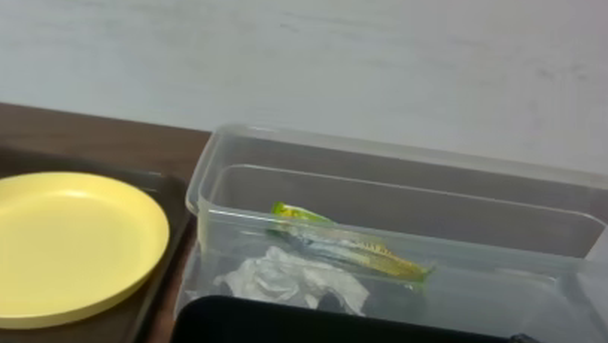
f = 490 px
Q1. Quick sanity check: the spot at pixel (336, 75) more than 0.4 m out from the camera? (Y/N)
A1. Y

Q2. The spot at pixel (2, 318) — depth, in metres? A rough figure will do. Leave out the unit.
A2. 0.28

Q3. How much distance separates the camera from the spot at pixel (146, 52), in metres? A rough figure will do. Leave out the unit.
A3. 0.57

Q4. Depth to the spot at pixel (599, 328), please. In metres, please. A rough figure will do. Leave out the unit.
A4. 0.36

